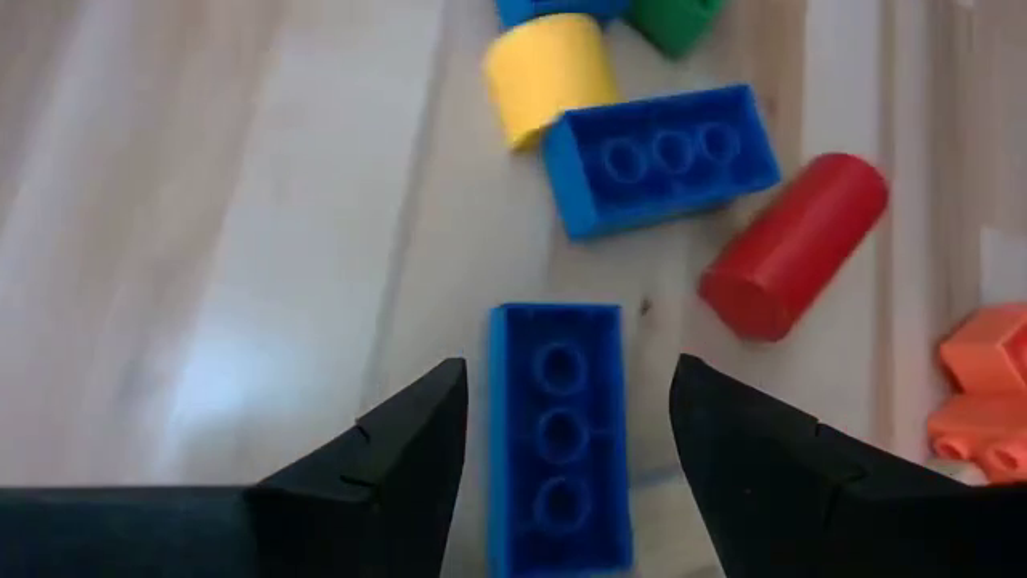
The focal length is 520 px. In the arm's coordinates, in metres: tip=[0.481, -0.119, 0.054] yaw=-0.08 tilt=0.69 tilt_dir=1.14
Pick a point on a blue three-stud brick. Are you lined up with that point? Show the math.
Blue three-stud brick: pixel (556, 434)
Spot straight below the gripper: (543, 391)
Offset right in the picture: about 0.004 m
Offset up in the picture: about -0.010 m
Picture right, in the arm's axes = (cos(yaw), sin(yaw)) = (cos(-0.08), sin(-0.08)) = (0.997, -0.080)
Picture up, in the arm's axes = (-sin(yaw), cos(yaw)) = (0.080, 0.997)
Move = offset right * picture right + offset up * picture up = 0.004 * (0.997, -0.080) + (-0.010) * (0.080, 0.997) = (0.003, -0.010) m
Target = tip + move = (0.481, -0.119) + (0.003, -0.010) = (0.484, -0.129) m
Distance to move = sqrt(0.003^2 + (-0.010)^2) = 0.010 m
Lined up (within 0.02 m)? 0.010 < 0.02, so yes
